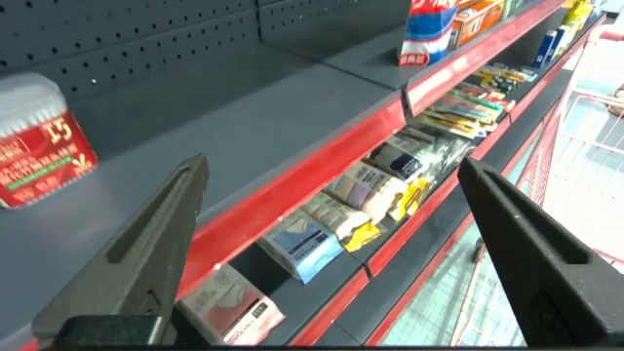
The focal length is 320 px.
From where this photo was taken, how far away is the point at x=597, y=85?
~232.3 centimeters
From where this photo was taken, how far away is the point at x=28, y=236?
~26.4 centimeters
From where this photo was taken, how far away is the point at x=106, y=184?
~30.4 centimeters
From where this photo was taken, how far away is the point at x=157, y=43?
~47.8 centimeters
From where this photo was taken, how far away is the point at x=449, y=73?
~49.7 centimeters
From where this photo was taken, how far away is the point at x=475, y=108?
~113.2 centimeters
